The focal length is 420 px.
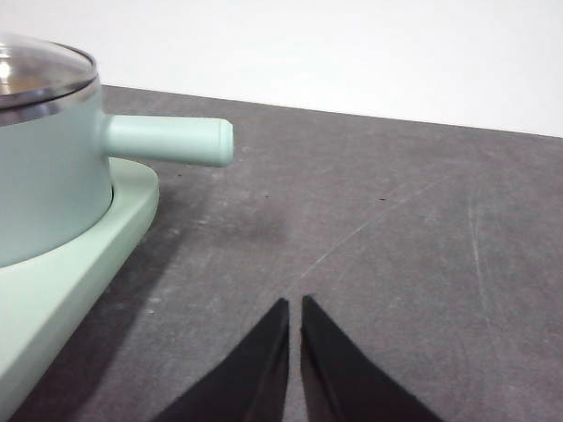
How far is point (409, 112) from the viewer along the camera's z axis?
0.686 metres

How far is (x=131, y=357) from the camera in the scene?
0.259 metres

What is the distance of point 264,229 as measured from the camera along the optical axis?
389mm

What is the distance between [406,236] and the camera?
0.394 m

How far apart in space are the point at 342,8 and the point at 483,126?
0.975ft

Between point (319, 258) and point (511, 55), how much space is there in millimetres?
495

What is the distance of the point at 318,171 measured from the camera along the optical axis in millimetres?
504

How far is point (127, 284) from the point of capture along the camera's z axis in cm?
31.4

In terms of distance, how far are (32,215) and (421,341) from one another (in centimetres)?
25.4

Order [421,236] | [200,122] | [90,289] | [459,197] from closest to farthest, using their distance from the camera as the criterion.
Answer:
[90,289] → [200,122] → [421,236] → [459,197]

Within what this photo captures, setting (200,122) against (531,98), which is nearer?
(200,122)

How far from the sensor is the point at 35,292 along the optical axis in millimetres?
222

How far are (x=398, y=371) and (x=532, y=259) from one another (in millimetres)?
200

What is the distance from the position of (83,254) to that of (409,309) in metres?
0.226

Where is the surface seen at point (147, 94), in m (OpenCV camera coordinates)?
(-0.222, -0.194, 0.705)

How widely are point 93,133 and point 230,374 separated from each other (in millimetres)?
217

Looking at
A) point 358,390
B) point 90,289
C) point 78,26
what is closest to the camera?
point 358,390

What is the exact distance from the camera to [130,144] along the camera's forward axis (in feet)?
0.876

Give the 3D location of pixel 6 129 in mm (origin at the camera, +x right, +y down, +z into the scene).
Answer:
(-133, -40, 208)

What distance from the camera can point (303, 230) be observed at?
1.282ft

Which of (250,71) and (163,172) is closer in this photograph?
(163,172)

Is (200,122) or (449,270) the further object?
(449,270)

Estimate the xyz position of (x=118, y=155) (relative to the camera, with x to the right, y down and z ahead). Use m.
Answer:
(-0.105, -0.036, 0.274)
